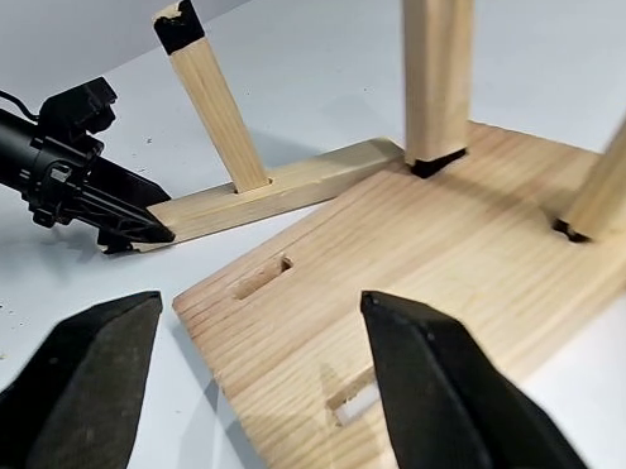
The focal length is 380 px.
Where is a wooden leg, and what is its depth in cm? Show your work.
Position in the image: (180, 32)
Edge pixels: (195, 106), (230, 90)
Size in pixels = sqrt((230 - 195)**2 + (106 - 90)**2) = 38 px
Actual size ~ 2.4 cm
Depth = focal length * actual size / size in pixels = 380 * 2.4 / 38 = 24.0 cm
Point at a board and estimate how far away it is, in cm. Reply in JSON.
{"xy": [458, 240], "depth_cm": 18.8}
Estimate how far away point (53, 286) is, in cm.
30.0
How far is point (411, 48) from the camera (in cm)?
19.5
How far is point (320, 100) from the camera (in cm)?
39.4
